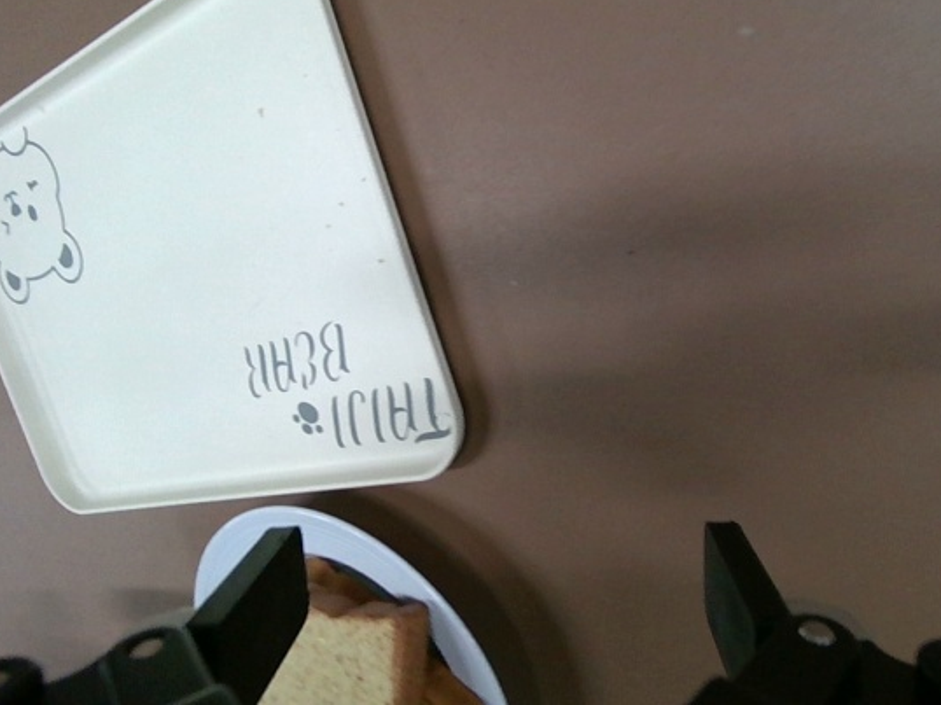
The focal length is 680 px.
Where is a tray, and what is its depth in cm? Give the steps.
Location: (210, 329)
Edge pixels: (113, 30), (263, 494)
Apparent size = sqrt((263 - 113)^2 + (494 - 30)^2) = 488 px
Physical size: about 26.9 cm
Distance = focal length * physical size / apparent size = 680 * 26.9 / 488 = 37.5 cm
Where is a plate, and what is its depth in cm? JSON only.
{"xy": [334, 539], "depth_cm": 33.9}
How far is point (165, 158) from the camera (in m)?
0.37
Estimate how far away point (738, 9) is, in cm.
23.4
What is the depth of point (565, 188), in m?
0.28
